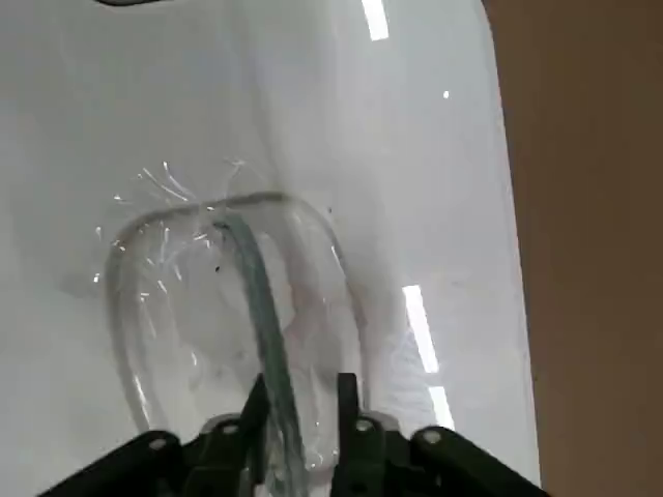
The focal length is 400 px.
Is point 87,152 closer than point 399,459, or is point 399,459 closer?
point 399,459

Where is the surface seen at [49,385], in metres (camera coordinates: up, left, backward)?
(-0.061, 0.128, -0.179)

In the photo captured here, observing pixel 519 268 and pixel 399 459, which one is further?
pixel 519 268

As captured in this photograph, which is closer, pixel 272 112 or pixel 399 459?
pixel 399 459

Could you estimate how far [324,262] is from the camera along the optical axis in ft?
0.594

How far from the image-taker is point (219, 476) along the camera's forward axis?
0.272 feet

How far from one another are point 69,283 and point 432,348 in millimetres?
166

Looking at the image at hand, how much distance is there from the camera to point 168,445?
0.338ft

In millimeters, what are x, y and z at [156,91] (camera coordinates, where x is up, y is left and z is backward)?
(64, 71, -161)

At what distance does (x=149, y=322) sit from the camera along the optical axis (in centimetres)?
18.0

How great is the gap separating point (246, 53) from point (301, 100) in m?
0.028

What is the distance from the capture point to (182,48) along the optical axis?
15.8 centimetres

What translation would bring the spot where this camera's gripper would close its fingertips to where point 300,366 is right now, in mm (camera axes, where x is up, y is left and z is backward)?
(1, 6, -31)

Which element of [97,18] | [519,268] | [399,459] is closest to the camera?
[399,459]

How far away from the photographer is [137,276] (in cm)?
17.8

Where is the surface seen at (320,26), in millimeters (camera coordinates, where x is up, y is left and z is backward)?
(90, 5, -160)

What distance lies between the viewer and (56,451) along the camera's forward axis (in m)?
0.181

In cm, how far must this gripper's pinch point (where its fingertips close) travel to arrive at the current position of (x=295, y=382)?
3.2

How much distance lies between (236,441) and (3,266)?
141 mm

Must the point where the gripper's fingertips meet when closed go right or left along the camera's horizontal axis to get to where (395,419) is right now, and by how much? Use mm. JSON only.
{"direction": "right", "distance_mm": 38}

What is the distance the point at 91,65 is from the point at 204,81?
4.5cm

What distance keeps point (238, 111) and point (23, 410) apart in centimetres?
16.4

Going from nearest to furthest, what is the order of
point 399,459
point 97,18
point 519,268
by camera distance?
point 399,459
point 97,18
point 519,268

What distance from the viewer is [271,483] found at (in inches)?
5.79

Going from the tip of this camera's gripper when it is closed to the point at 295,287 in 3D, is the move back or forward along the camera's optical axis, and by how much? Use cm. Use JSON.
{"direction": "forward", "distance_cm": 2.6}

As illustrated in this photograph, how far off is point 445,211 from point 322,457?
129mm

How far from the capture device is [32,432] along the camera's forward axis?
180 mm
